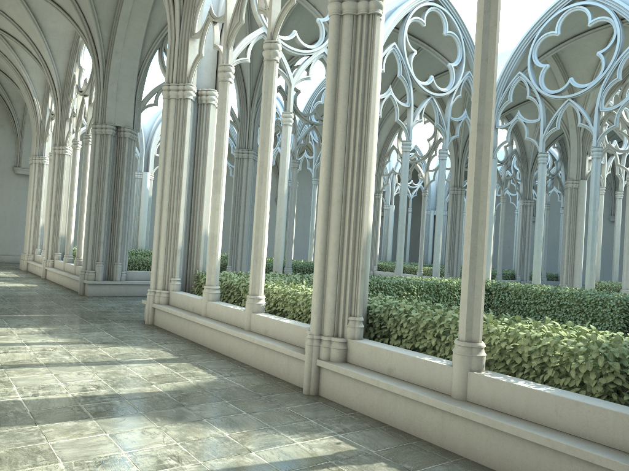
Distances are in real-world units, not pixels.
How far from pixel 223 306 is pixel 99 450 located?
3.82 m

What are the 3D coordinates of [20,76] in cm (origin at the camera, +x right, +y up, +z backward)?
(-1026, 554, -1902)

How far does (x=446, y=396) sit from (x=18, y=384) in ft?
12.8

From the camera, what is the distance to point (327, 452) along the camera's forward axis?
12.8 feet

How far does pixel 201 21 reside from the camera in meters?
9.67

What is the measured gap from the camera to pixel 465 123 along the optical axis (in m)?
20.1

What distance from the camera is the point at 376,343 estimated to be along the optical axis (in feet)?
16.9

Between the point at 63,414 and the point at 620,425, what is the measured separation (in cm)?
399

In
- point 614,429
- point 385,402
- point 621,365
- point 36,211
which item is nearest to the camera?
point 614,429

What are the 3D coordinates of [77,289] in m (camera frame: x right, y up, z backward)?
(-5.81, -1.33, -13.36)

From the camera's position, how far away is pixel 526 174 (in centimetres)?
2344

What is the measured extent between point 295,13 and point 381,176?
11181 millimetres

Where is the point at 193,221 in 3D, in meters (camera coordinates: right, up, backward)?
(-2.09, 0.25, -9.39)

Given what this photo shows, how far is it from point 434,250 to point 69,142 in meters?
11.4

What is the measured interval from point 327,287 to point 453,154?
1651 centimetres

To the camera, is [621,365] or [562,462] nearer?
[562,462]

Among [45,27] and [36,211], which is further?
[36,211]

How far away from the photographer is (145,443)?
3.86 m

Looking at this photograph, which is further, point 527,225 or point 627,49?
point 527,225

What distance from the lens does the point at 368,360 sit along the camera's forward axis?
16.7 ft

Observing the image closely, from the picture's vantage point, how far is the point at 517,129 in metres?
22.9

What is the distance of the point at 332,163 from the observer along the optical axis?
5.48 m

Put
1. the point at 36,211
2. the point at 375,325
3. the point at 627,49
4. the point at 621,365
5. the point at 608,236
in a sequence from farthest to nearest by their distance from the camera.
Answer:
the point at 608,236 → the point at 36,211 → the point at 627,49 → the point at 375,325 → the point at 621,365
